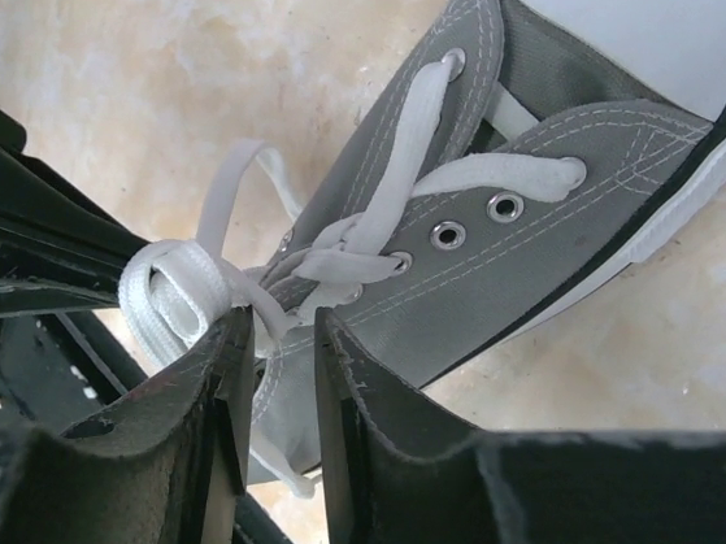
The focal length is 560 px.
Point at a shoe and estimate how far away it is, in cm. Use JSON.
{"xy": [564, 122], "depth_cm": 13.5}
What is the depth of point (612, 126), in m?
0.132
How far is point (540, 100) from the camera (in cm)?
14.4
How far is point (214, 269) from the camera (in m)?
0.131
